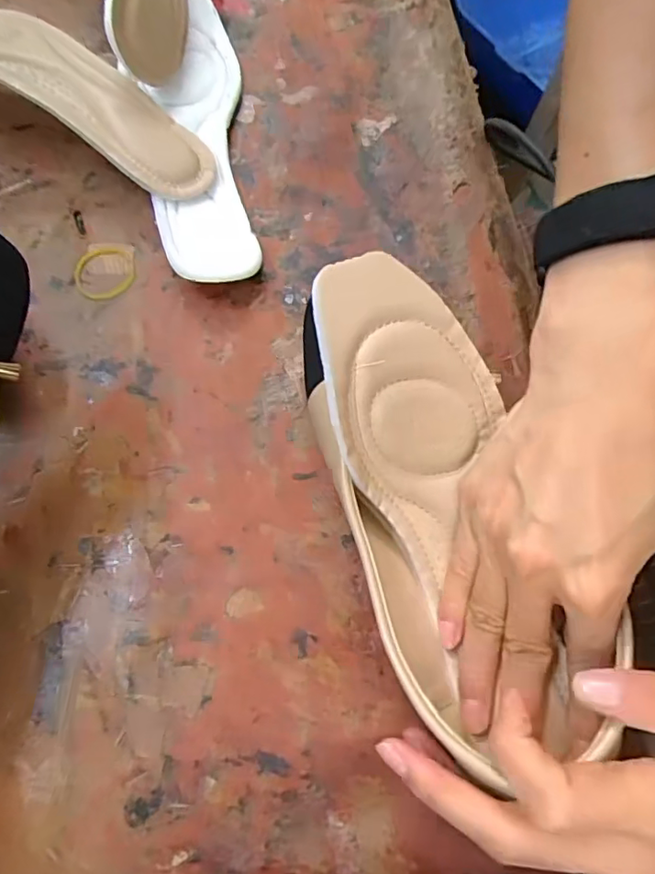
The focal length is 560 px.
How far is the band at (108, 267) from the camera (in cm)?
32.8
